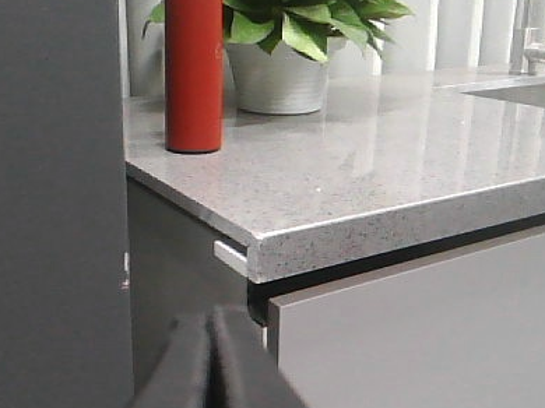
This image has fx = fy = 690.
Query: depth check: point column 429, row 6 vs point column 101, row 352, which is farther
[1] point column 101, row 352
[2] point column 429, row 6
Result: 2
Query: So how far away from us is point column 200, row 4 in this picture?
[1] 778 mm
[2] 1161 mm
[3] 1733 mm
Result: 1
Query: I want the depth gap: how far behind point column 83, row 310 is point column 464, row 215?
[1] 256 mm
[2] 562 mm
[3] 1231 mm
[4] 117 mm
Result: 1
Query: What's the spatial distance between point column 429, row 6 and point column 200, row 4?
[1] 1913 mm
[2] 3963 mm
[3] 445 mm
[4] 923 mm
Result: 4
